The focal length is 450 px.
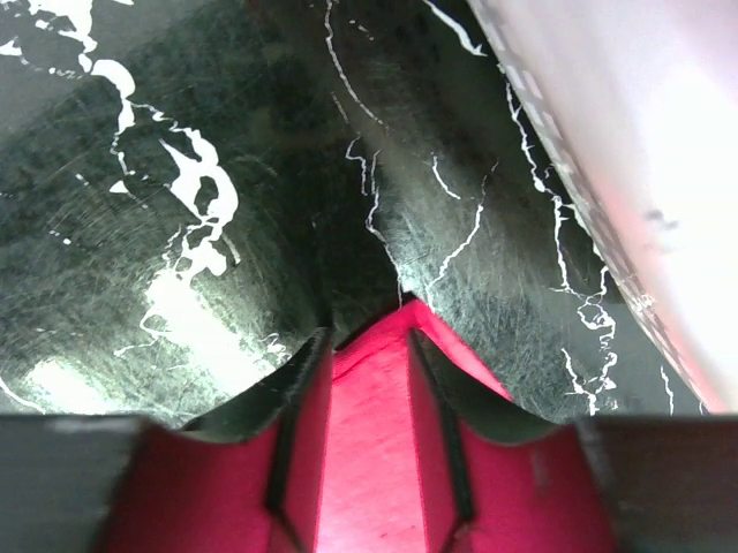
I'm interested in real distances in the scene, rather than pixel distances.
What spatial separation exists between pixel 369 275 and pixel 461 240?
0.106ft

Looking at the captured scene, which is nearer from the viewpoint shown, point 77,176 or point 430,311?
point 77,176

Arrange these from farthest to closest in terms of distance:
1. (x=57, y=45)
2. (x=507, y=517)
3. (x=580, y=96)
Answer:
(x=580, y=96) → (x=57, y=45) → (x=507, y=517)

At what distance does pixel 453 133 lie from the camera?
0.134 m

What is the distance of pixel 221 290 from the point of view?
0.140 metres

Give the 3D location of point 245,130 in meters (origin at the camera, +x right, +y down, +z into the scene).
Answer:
(-0.035, -0.042, 0.124)

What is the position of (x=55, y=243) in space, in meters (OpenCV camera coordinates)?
(-0.090, -0.011, 0.127)

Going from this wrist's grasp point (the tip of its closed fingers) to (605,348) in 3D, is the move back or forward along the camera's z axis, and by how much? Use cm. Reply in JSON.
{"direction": "forward", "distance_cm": 2.6}

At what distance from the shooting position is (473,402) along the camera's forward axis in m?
0.086

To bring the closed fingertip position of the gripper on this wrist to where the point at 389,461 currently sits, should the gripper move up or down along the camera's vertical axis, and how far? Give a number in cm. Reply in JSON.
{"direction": "down", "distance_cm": 5.1}

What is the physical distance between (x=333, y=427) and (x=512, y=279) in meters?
0.083

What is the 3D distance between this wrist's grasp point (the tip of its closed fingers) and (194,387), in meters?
0.061

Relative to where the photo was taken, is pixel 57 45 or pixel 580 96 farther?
pixel 580 96

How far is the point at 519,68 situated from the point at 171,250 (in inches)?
4.53

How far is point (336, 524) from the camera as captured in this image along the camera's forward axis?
0.184m

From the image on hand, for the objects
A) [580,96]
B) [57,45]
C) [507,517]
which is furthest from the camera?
[580,96]

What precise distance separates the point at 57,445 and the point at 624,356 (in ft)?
0.630

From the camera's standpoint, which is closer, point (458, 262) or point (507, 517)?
point (507, 517)

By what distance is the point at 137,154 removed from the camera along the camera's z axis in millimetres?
122

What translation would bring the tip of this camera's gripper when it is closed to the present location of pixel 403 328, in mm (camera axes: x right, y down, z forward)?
(12, -3, 6)

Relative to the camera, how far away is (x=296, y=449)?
7.9cm

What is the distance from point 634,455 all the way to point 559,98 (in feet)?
0.424

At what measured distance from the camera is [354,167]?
0.436ft

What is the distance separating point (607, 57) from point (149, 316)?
0.522 ft

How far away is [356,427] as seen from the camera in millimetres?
167

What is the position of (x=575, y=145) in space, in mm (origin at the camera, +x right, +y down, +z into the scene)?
(64, -43, 142)

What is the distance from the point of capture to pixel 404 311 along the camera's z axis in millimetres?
154
